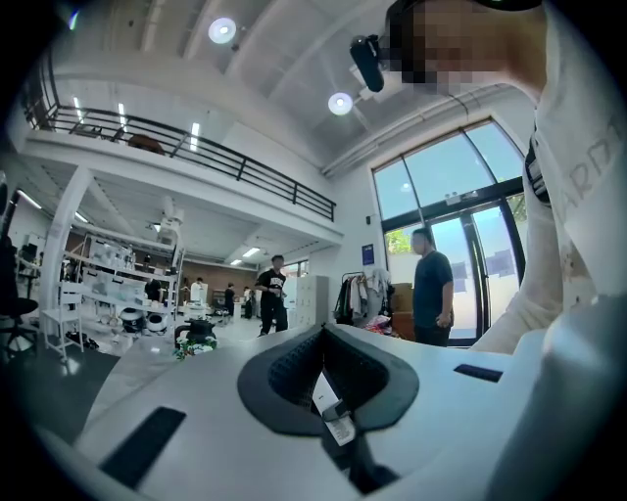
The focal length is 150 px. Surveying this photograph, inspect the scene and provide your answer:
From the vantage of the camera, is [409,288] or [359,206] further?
[359,206]

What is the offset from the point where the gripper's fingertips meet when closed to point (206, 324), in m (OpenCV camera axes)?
(-0.522, 0.292, 0.439)

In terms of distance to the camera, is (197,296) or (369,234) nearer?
(369,234)

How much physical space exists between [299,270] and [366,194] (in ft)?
11.392

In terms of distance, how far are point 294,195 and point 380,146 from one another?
288.4 centimetres

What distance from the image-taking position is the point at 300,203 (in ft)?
11.898

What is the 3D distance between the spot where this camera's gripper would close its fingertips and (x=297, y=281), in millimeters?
4354

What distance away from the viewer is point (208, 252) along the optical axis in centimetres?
557.4

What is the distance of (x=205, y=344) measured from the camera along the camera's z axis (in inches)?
18.10

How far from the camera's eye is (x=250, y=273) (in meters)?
7.005

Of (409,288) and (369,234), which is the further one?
(369,234)

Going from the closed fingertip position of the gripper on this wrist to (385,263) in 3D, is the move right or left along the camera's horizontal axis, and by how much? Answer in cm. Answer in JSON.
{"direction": "right", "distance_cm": 154.6}

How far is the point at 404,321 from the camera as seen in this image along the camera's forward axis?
219.7 cm

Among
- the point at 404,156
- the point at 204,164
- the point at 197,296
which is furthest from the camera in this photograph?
the point at 197,296

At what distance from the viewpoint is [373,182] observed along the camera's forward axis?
12.525 ft

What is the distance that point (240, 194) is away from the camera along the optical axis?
7.526ft

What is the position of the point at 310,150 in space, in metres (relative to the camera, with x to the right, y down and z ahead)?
(-0.216, -3.087, 4.037)

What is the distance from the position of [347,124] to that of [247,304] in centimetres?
778.5

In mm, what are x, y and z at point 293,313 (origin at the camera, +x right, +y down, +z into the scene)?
(-719, 1932, 4255)

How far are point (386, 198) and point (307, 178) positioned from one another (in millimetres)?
2260

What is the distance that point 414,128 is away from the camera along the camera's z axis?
2.799 m

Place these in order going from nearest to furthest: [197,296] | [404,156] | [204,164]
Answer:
[204,164] < [404,156] < [197,296]

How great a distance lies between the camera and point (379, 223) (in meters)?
3.449

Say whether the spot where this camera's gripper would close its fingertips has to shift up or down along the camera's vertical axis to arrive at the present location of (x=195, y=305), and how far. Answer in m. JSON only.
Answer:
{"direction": "down", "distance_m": 1.690}

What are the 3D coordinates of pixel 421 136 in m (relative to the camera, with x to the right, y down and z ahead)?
(2.644, -2.886, 2.712)

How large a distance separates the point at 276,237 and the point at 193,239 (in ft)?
9.858

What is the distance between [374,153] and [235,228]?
437.5 cm
